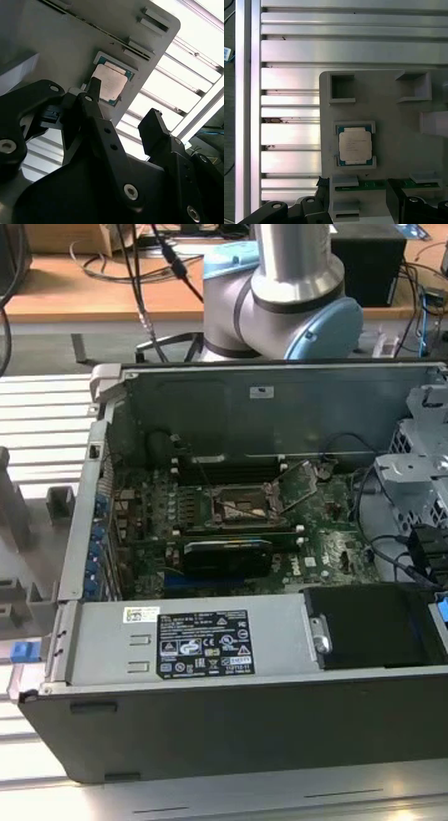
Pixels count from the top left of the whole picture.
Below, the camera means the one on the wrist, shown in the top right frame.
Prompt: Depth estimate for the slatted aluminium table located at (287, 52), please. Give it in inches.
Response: 10.7

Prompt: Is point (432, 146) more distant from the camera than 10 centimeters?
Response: yes

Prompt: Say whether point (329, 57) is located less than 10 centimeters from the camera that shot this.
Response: no

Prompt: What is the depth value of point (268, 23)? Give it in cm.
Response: 27.3

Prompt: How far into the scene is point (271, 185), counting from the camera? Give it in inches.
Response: 10.6

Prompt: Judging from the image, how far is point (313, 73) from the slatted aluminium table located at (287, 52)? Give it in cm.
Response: 4.8

